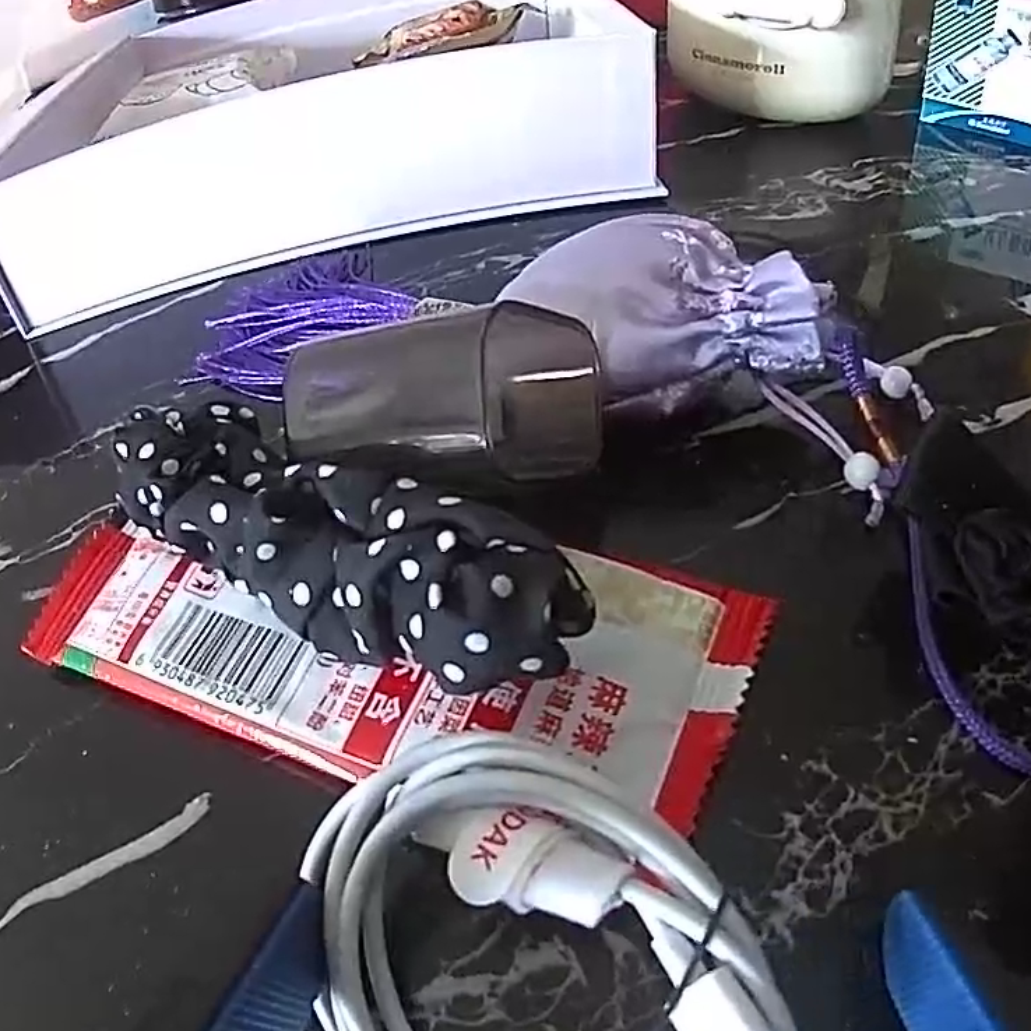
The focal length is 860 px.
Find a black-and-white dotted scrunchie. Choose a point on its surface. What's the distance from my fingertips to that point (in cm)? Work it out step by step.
Where the fingertips would meet: at (608, 867), depth: about 13.1 cm
Black-and-white dotted scrunchie: at (379, 567), depth: about 12.1 cm
Ahead = object depth - fingertip depth = 12.1 - 13.1 = -1.0 cm
Right of the fingertips: about -3.3 cm
Down from the fingertips: about -4.6 cm
Total distance = sqrt(ahead^2 + right^2 + down^2) = sqrt((-1.0)^2 + (-3.3)^2 + (-4.6)^2) = 5.7 cm
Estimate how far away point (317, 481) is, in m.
0.130
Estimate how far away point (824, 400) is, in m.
0.194
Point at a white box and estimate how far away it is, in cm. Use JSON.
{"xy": [340, 157], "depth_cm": 22.2}
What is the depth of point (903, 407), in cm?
19.2
